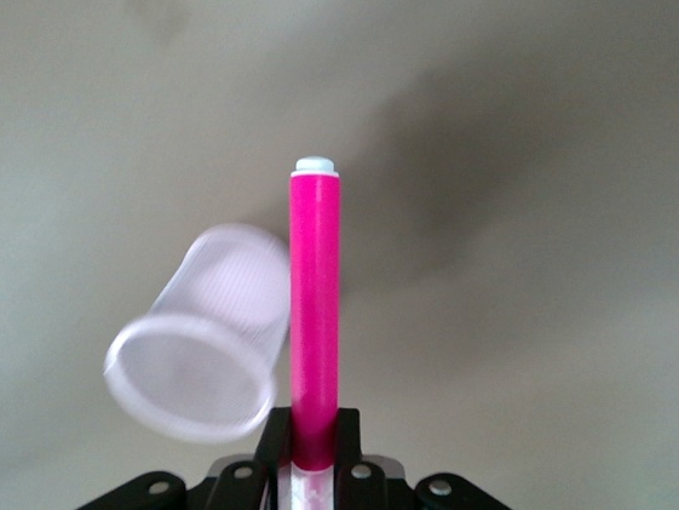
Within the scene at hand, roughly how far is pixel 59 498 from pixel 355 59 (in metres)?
0.58

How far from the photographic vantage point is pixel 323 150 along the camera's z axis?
10.31 inches

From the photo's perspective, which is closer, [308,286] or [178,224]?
[308,286]

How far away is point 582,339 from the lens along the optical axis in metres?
0.32

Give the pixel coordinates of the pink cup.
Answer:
[200, 338]

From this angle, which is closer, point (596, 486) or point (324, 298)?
point (324, 298)

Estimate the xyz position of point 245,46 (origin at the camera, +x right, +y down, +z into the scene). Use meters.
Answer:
(-0.047, -0.104, 0.235)

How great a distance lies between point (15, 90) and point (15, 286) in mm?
158

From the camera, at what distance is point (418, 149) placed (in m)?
0.26

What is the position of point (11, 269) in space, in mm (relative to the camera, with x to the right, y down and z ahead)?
(-239, 11, 340)

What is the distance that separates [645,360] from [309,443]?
287 mm

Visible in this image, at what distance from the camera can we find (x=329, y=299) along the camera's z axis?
13.5 cm

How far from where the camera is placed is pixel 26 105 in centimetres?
26.7

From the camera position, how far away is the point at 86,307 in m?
0.35

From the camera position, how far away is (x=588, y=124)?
0.24 meters

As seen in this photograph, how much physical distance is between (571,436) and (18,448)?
1.748ft

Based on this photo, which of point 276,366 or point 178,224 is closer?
point 178,224

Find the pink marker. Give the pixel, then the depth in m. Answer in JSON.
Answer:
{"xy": [312, 307], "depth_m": 0.134}

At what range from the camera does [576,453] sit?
1.267 feet
